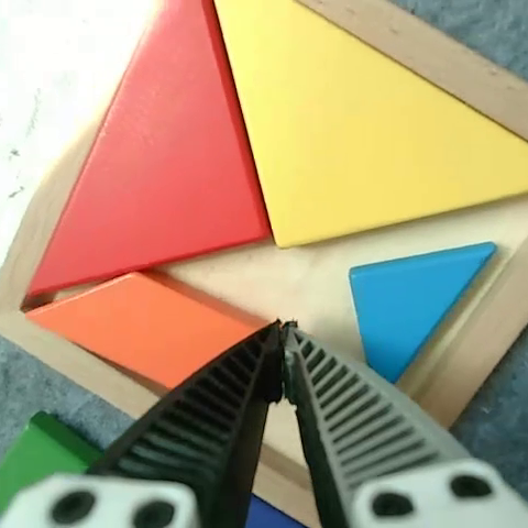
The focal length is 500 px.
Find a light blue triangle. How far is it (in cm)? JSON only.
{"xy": [403, 296], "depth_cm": 11.8}
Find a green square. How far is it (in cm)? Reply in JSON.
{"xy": [48, 448], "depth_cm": 14.1}
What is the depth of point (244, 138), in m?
0.116
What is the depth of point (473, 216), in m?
0.117
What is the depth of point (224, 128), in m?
0.115
